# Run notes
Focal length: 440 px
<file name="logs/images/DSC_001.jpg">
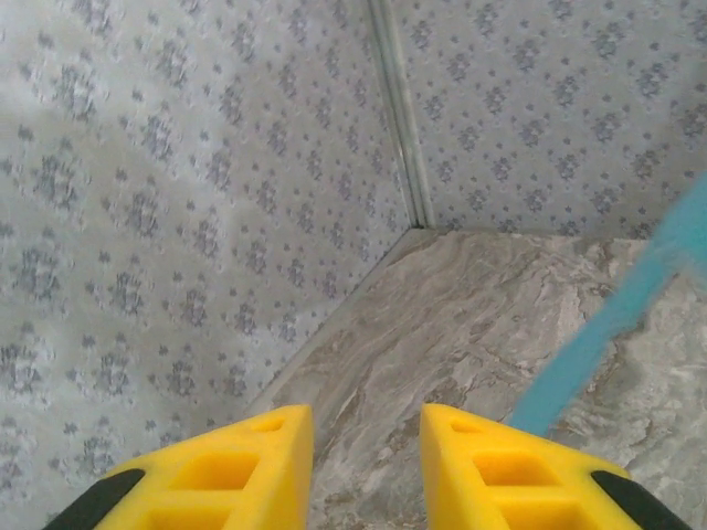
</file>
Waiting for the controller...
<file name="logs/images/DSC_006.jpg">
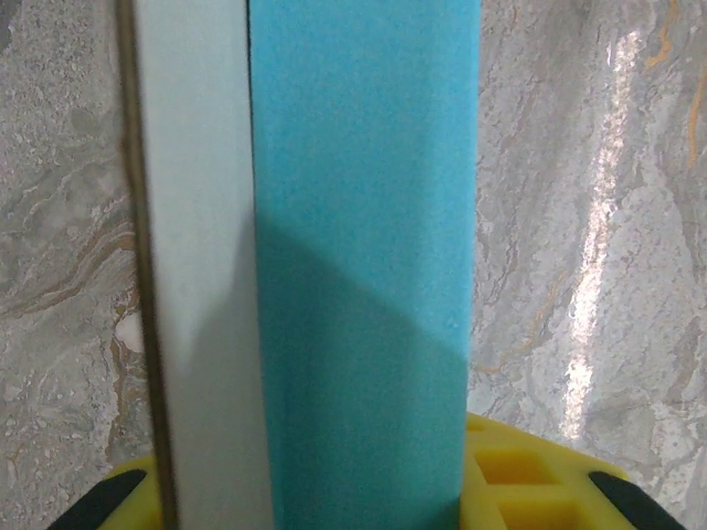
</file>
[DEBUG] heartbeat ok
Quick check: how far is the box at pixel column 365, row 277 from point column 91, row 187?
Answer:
Roughly 190 mm.
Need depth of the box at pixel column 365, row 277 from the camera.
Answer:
It's about 54 mm away.
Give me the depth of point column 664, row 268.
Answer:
The depth is 172 mm.
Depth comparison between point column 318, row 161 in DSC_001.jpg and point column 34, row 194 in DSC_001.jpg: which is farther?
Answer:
That would be point column 318, row 161 in DSC_001.jpg.
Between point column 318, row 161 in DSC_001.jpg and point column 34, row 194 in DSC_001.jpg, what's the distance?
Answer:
Just about 404 mm.
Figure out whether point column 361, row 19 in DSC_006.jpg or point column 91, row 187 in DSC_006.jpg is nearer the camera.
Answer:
point column 361, row 19 in DSC_006.jpg
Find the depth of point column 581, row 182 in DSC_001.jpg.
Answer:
Estimated at 762 mm.
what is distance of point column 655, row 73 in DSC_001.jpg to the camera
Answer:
624 mm from the camera.
